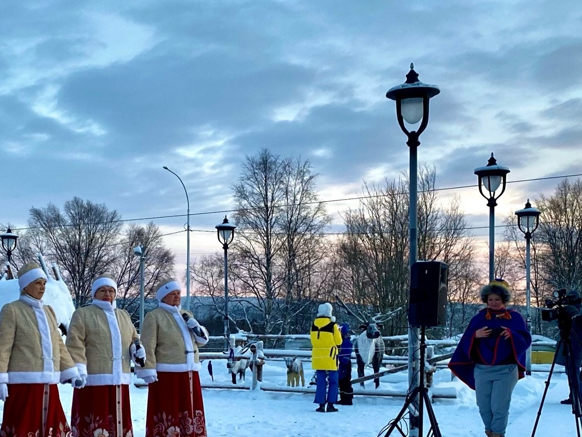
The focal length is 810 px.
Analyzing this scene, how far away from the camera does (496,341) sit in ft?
25.9

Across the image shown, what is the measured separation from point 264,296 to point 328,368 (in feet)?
74.3

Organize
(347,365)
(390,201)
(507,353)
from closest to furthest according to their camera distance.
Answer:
(507,353), (347,365), (390,201)

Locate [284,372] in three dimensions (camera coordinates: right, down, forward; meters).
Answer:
(-0.17, 4.25, 21.98)

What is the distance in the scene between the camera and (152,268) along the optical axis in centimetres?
5522

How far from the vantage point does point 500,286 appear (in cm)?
825

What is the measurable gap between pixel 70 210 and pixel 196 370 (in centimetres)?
4515

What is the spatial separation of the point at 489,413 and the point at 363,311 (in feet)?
78.5

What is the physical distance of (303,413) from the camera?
12.6m

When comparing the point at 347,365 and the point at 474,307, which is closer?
the point at 347,365

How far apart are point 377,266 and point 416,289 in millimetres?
24154

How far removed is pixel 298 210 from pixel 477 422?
996 inches

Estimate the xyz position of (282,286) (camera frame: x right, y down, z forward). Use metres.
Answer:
(-0.41, 3.06, 36.04)

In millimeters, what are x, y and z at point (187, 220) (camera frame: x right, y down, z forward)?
(-4466, 118, 34794)

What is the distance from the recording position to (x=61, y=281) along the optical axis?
22.4 metres

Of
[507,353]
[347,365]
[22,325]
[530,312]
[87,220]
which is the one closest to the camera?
[22,325]

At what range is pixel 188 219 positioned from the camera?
3446 centimetres

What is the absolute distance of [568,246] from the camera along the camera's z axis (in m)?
38.1

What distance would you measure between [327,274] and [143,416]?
81.2ft

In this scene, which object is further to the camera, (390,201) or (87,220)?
(87,220)

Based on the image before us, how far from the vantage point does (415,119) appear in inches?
336

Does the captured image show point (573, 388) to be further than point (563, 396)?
No

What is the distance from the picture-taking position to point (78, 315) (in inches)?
274
